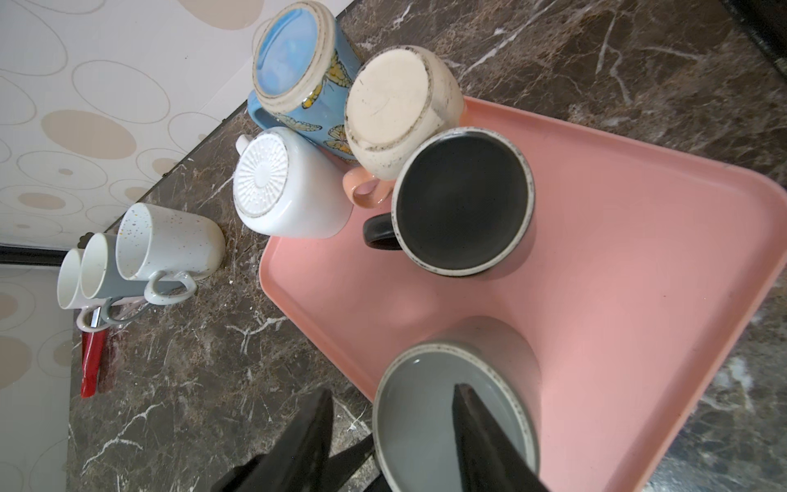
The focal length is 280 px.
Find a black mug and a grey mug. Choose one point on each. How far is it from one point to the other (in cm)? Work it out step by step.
Black mug: at (462, 200), depth: about 15.2 cm
Grey mug: at (417, 425), depth: about 13.4 cm
Difference across the image: about 10.9 cm
Depth difference = 15.2 - 13.4 = 1.8 cm
Total distance = sqrt(difference across the image^2 + depth difference^2) = sqrt(10.9^2 + 1.8^2) = 11.0 cm
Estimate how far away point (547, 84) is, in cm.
23.1
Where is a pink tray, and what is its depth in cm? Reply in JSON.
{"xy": [617, 263], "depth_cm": 19.2}
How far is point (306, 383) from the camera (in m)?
0.31
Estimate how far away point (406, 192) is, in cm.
16.8
